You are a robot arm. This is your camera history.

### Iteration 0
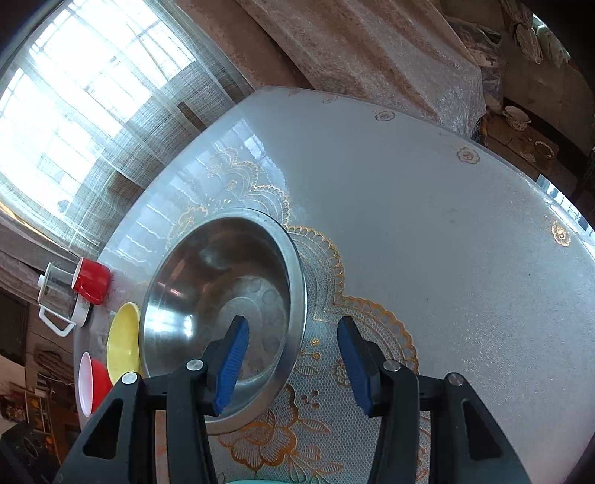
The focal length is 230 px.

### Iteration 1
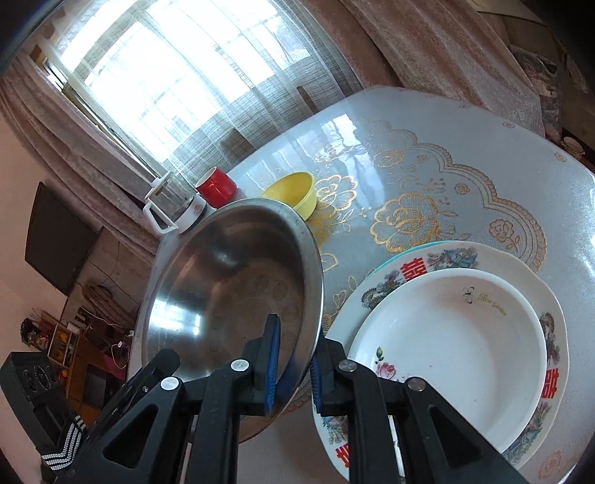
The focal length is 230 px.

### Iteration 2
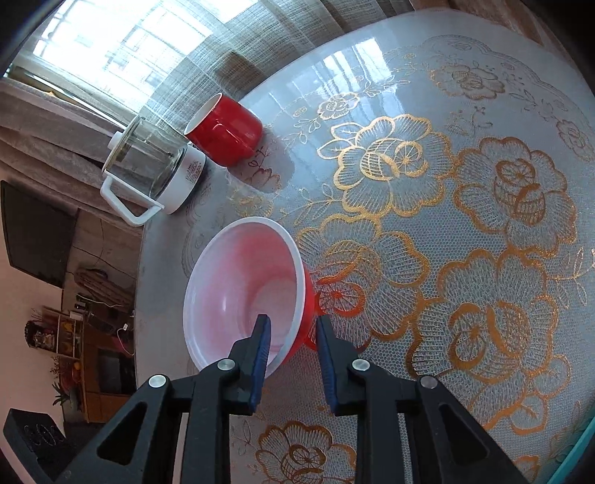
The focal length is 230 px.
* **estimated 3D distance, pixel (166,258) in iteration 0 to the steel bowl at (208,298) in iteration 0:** 5.5 cm
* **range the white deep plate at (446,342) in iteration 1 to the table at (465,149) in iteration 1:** 29.2 cm
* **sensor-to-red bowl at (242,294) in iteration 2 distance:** 20.0 cm
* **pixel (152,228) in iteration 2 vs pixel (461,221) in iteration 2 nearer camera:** Pixel (461,221) in iteration 2
